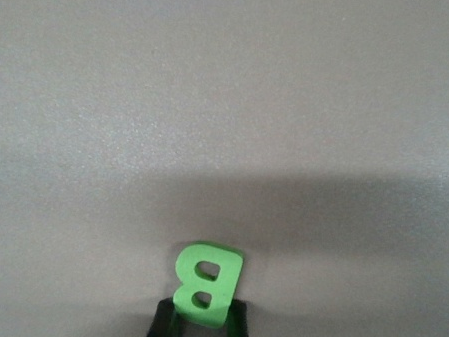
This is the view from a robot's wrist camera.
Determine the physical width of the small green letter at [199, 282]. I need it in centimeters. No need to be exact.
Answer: 2 cm
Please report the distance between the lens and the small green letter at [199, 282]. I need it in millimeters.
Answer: 150 mm
